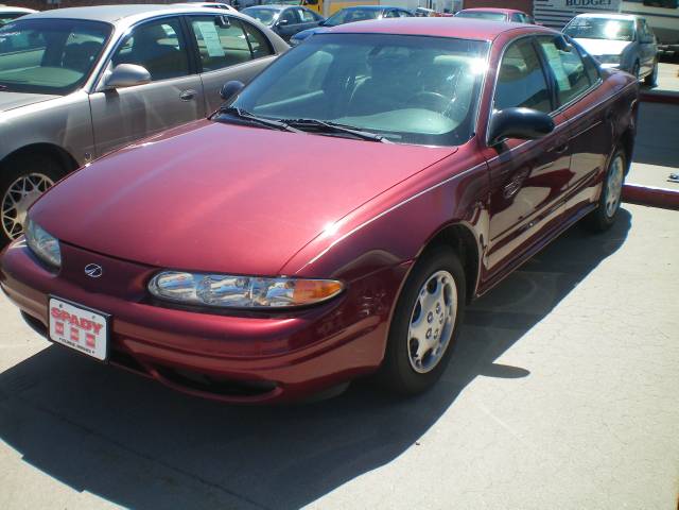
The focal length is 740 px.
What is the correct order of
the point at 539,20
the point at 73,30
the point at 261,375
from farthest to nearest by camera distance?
the point at 539,20 → the point at 73,30 → the point at 261,375

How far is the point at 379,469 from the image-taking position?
275 cm

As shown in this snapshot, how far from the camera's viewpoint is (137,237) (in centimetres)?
276

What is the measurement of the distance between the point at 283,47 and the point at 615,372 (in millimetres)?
4585

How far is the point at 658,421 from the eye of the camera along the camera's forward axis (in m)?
3.12

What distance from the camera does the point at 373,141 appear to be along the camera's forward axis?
135 inches

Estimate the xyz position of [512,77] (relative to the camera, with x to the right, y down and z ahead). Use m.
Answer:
(0.92, -0.94, 3.95)

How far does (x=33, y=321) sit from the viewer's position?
3078mm

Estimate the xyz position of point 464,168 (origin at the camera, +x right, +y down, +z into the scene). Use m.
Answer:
(0.55, -0.38, 3.29)

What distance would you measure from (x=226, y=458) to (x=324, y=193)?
42.4 inches

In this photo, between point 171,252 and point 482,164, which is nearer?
point 171,252

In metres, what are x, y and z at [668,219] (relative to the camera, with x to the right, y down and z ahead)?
(2.62, -0.28, 5.93)

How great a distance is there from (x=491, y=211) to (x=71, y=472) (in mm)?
2103

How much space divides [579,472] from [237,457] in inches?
50.4

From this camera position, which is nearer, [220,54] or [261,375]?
[261,375]

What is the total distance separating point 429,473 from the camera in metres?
2.73

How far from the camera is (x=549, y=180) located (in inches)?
161

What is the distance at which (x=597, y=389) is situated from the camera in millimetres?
3350

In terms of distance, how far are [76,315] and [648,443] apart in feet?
7.45

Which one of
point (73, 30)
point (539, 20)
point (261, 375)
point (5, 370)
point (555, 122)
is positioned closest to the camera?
point (261, 375)

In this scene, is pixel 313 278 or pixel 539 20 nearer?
pixel 313 278

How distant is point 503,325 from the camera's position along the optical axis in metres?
3.98

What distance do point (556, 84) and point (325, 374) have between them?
8.71 feet
